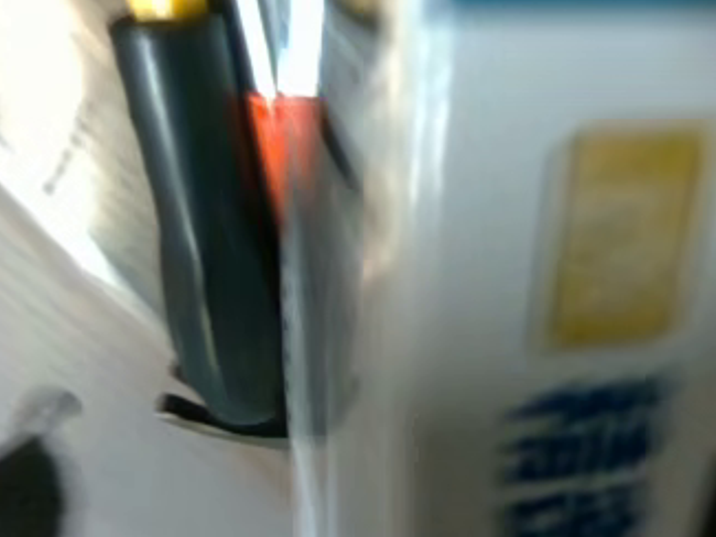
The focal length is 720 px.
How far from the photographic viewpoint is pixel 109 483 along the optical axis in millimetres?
181

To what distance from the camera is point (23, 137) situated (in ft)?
0.429

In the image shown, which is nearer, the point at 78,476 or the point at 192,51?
the point at 192,51

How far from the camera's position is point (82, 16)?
11.7 cm

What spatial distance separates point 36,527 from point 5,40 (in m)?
0.080

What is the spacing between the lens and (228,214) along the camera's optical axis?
4.67 inches

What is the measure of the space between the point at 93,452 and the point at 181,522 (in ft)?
0.098

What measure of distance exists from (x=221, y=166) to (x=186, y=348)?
3.7cm

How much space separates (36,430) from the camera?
0.566 ft

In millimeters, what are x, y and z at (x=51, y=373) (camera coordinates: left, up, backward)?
(69, -23, -162)

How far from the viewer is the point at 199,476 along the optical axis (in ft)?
0.578

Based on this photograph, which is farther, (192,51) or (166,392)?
(166,392)

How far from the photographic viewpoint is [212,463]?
17.3cm

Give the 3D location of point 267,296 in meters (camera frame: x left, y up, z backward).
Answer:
(0.016, -0.005, -0.129)

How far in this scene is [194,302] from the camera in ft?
0.414

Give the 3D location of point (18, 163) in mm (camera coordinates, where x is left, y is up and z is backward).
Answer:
(64, 20, -134)

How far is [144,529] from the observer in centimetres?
18.9

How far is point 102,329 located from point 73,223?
0.085 feet

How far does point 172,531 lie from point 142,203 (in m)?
0.097
